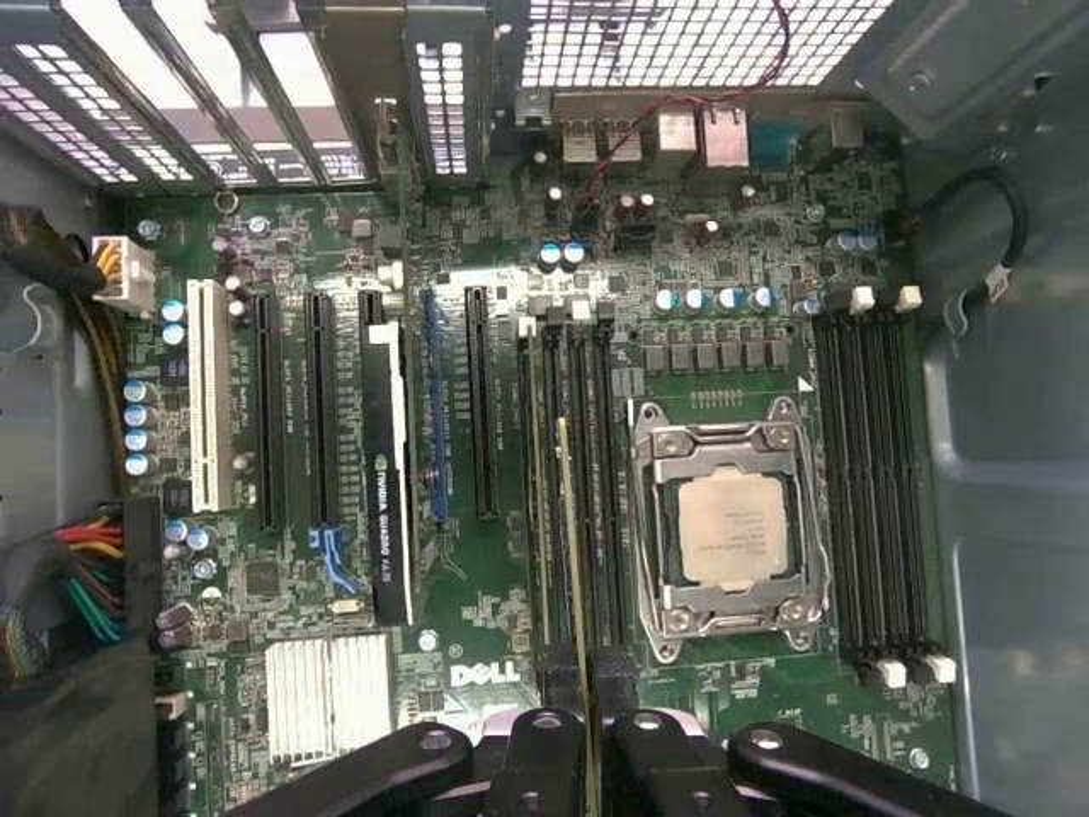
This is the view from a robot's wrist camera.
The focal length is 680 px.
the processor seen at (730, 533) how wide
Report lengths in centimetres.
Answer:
4.4 cm
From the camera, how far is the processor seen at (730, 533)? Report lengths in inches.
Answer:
10.4 in
